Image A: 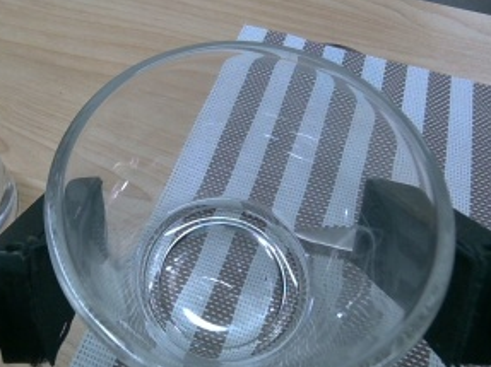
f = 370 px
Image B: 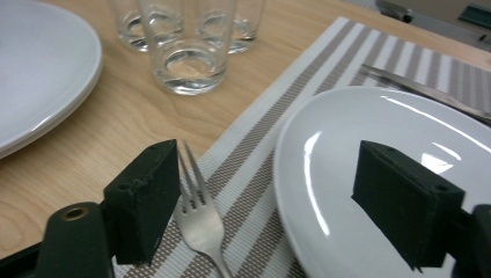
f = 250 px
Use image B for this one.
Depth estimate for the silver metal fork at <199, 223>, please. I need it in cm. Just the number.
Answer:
14
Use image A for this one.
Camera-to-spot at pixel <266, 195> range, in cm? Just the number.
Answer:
15
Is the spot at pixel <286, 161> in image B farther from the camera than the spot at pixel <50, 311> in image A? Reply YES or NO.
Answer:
YES
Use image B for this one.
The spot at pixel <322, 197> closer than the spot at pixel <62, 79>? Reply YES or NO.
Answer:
YES
